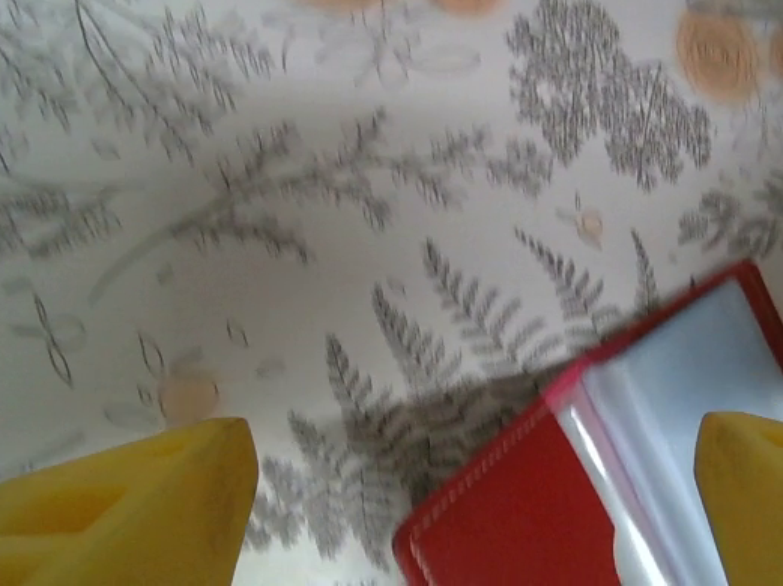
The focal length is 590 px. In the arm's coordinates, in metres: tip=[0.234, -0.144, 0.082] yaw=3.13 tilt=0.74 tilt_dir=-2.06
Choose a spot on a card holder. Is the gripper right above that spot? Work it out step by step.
Card holder: at (499, 514)
Spot straight below the gripper: (376, 401)
Offset right in the image ≈ 0.028 m
Offset up in the image ≈ -0.028 m
Image right, in the arm's axes = (cos(yaw), sin(yaw)) = (cos(3.13), sin(3.13)) = (-1.000, 0.012)
Image up, in the arm's axes = (-sin(yaw), cos(yaw)) = (-0.012, -1.000)
Move = offset right · image right + offset up · image up = 0.028 · (-1.000, 0.012) + (-0.028) · (-0.012, -1.000) = (-0.028, 0.028) m
Goal = tip + move = (0.234, -0.144) + (-0.028, 0.028) = (0.206, -0.116) m
Length of the move = √((-0.028)² + 0.028²) = 0.040 m
Lined up (within 0.02 m)? 0.040 ≥ 0.02, so no
